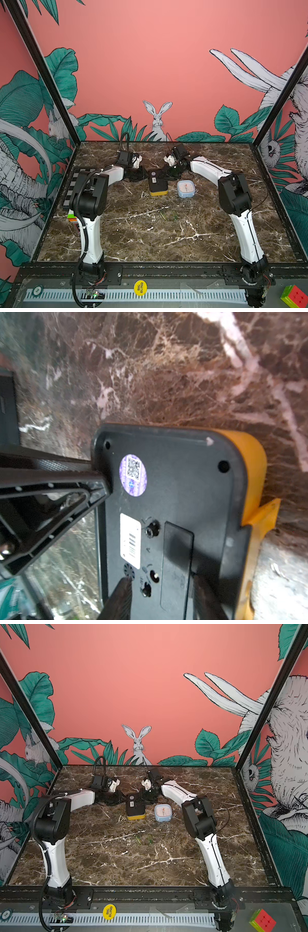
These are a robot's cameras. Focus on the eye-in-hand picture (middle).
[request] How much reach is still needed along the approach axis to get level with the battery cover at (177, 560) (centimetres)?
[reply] 0.7 cm
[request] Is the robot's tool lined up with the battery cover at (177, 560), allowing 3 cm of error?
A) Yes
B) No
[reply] A
